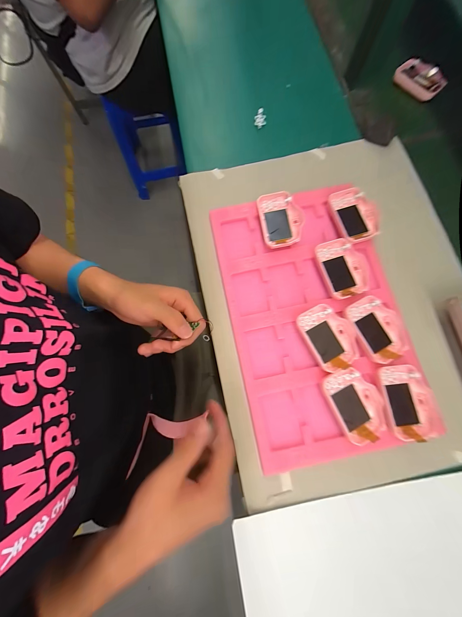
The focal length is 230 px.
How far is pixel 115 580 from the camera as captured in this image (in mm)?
211

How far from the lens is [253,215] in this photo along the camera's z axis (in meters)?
0.359

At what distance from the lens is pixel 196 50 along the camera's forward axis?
67.6 cm

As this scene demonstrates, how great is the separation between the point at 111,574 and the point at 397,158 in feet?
2.078

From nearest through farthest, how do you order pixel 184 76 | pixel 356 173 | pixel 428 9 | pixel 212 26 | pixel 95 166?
pixel 356 173 → pixel 428 9 → pixel 212 26 → pixel 184 76 → pixel 95 166

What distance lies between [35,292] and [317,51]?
2.947ft

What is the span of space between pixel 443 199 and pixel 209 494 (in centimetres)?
73.6

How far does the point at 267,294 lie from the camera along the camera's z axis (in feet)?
1.101

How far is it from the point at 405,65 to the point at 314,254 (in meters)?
0.431

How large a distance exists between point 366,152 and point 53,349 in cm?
52.5

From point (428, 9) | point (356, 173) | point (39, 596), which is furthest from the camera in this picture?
point (428, 9)

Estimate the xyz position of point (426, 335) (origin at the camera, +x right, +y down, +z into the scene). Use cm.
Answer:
(32.6, 4.6, 38.8)

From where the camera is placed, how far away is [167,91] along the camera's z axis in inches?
34.83

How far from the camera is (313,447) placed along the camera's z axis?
286mm

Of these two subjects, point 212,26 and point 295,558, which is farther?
point 212,26

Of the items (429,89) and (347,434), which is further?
(429,89)

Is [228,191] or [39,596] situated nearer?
[39,596]

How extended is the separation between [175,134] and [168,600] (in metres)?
2.015

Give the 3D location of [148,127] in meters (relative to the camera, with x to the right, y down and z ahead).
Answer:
(-0.417, -0.913, 1.175)

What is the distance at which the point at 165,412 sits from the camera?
0.392 m

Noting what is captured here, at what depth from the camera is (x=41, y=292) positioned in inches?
10.17

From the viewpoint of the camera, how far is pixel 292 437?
291 millimetres

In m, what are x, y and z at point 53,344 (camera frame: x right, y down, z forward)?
(-0.175, 0.036, 0.230)
